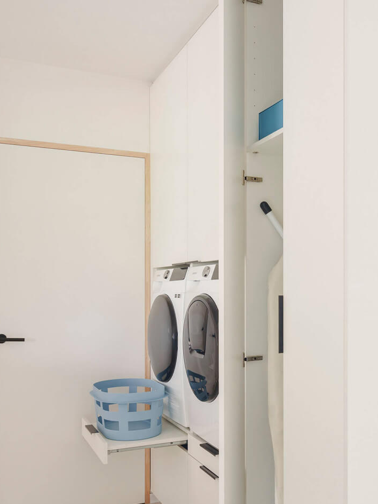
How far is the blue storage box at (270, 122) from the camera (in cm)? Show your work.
Edge pixels: (282, 99), (259, 140)
Real size: about 16.1 cm
Size in the image = sqrt((282 - 259)^2 + (140 - 99)^2) = 47 px
Focal length: about 520 px
Distance from the camera = focal length * real size / size in the image = 520 * 16.1 / 47 = 178.1 cm
